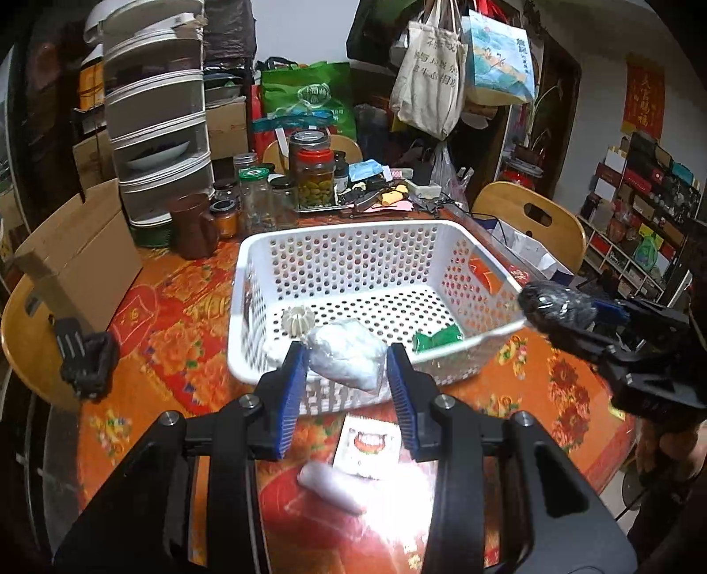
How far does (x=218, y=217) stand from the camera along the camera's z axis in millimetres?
503

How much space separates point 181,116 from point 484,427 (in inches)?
24.49

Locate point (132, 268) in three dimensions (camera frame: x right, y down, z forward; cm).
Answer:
(-42.4, -2.1, 41.8)

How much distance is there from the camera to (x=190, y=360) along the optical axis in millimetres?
319

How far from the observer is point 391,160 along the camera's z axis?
109.1 cm

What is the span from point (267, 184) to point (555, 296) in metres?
0.488

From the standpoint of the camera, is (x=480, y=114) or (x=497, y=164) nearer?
(x=480, y=114)

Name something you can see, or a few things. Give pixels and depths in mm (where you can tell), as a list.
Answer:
- white perforated basket (336, 247): 369 mm
- white roll (328, 486): 196 mm
- cardboard box (79, 260)
- brown pot (191, 225): 445 mm
- drawer tower (157, 132): 369 mm
- small printed packet (367, 445): 245 mm

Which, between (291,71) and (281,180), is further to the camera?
(291,71)

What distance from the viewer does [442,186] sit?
0.889m

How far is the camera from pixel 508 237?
711 mm

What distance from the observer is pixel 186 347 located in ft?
1.098

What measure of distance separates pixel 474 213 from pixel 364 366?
2.708 feet

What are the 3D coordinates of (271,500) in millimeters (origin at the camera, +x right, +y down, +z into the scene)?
(-75, 223, 199)

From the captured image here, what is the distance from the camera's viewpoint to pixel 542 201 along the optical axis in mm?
645

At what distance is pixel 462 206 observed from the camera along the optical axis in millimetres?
910

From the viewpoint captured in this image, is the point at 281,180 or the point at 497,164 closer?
the point at 281,180

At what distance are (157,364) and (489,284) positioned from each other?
0.465 m
